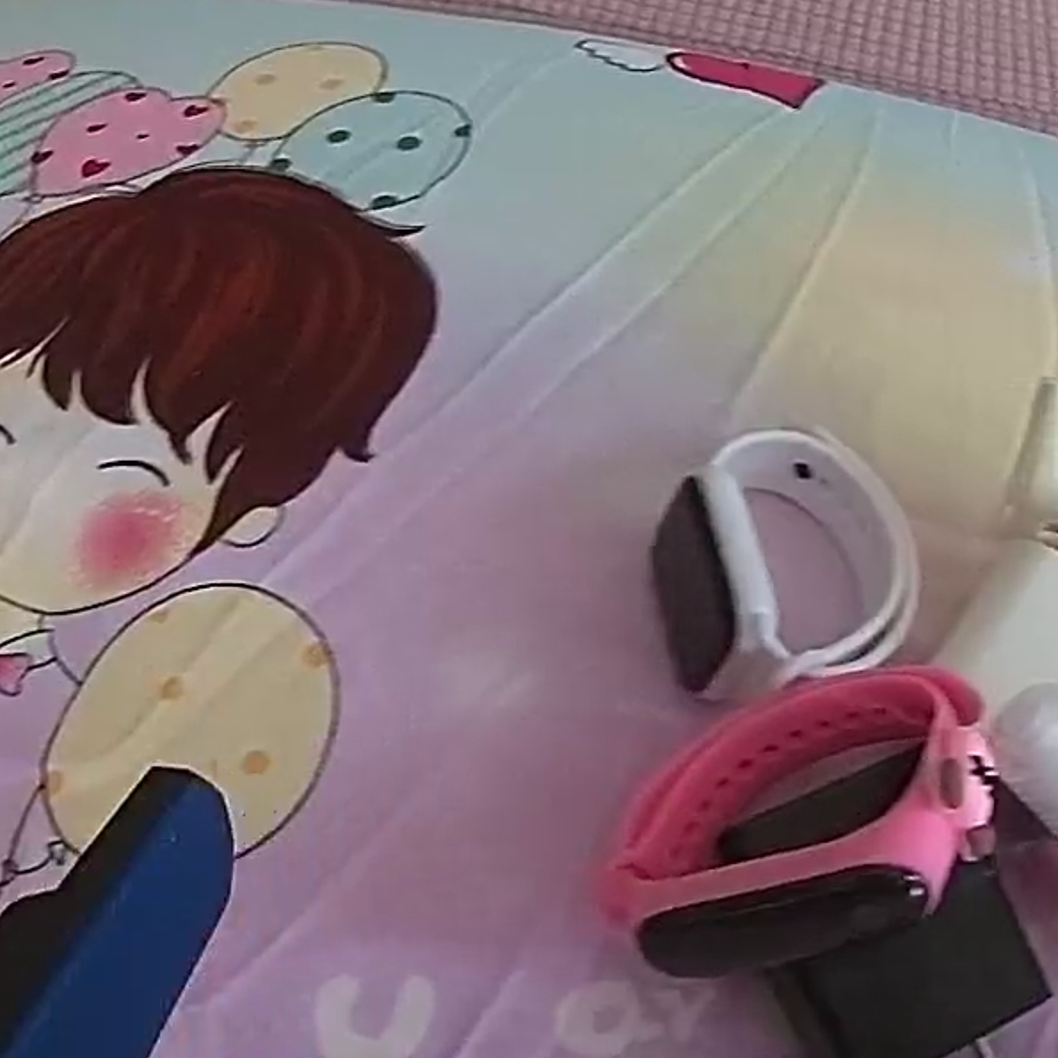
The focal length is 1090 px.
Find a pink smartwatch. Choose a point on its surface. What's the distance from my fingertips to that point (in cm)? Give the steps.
Where the fingertips would meet: pixel (665, 760), depth ~ 13.1 cm
Pink smartwatch: pixel (696, 916), depth ~ 14.9 cm
Forward = object depth - fingertip depth = 14.9 - 13.1 = 1.8 cm
Right of the fingertips ~ 0.4 cm
Down from the fingertips ~ 2.9 cm
Distance = sqrt(forward**2 + right**2 + down**2) = sqrt(1.8**2 + 0.4**2 + 2.9**2) = 3.4 cm
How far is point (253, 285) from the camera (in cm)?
26.3
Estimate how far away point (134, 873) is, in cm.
8.6
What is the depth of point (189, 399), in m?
0.241
